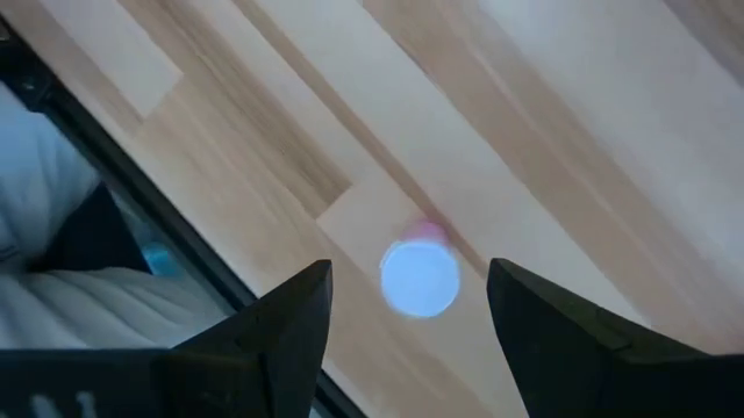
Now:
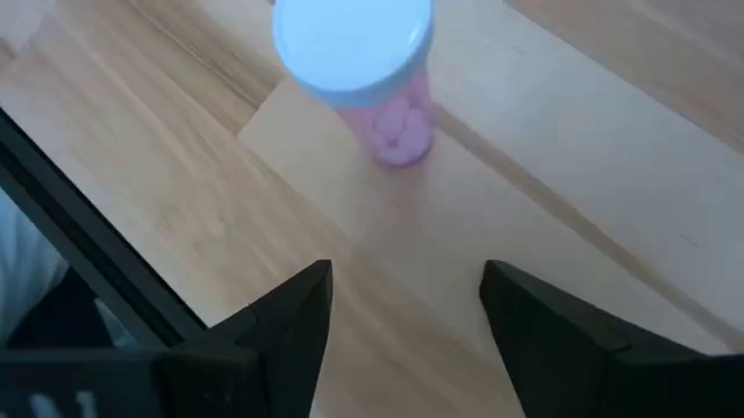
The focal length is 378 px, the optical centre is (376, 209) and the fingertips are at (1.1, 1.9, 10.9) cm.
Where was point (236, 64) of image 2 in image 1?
[315, 166]
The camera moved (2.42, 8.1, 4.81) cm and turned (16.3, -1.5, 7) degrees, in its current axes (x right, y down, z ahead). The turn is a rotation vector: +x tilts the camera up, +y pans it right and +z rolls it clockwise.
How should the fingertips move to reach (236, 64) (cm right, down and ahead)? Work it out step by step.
Match in image 1: (315, 166)
Lens distortion: small
With the camera's turn undone = (315, 166) rotated by (-16.3, 1.5, -7) degrees = (326, 281)
Shift in y = 281 - 64 = 217 px
Pixels from centre = 281 - 209 = 72 px
Depth = (focal length × move down - pixels from centre × move ahead) / shift = (378 × 8.1 - 72 × 4.81) / 217 = (3061.8 - 346.32) / 217 = 2715.48 / 217 = 12.5 cm
Right of the camera = (x - centre x) × depth / focal length = (236 - 376) × 12.5 / 378 = -4.6 cm
Down from the camera = (y - centre y) × depth / focal length = (64 - 209) × 12.5 / 378 = -4.8 cm
From the fingertips = (right, down, depth) - fingertips = (-4.6, -4.8, 12.5) - (1.1, 1.9, 10.9) = (-5.7, -6.7, 1.6) cm
Would the fingertips close on that exact spot? no
